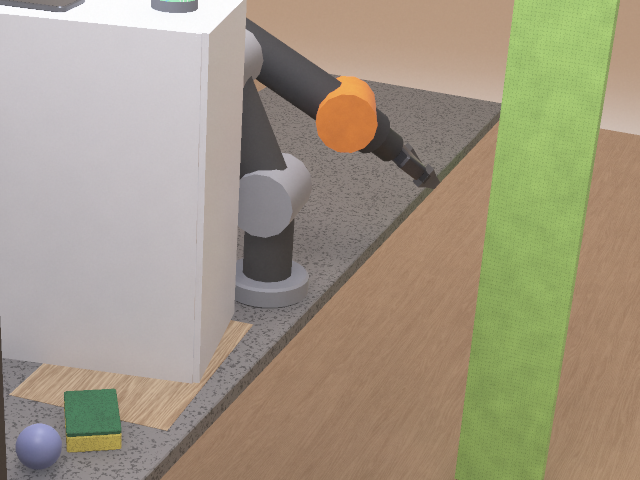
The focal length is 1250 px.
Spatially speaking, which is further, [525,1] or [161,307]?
[525,1]

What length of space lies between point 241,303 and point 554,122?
41.51 inches

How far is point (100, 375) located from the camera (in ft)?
5.854

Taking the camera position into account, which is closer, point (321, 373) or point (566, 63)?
point (566, 63)

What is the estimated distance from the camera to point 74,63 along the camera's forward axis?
1.621m

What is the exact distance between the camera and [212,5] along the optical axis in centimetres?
172.6

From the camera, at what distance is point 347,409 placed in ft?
11.429

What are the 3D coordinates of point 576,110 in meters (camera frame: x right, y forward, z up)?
(0.562, 2.743, 0.284)

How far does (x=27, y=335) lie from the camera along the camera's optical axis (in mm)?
1792

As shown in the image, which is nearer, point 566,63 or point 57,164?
point 57,164

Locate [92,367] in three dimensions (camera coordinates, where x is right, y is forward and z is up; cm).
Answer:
(-32.6, 179.5, -18.3)

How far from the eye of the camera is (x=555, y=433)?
11.274 feet

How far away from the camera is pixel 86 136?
165.8cm

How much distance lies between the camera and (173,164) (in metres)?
1.654

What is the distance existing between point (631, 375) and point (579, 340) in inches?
9.48

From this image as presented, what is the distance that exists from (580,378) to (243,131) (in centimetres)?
208.8

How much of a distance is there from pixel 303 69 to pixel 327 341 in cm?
186.0
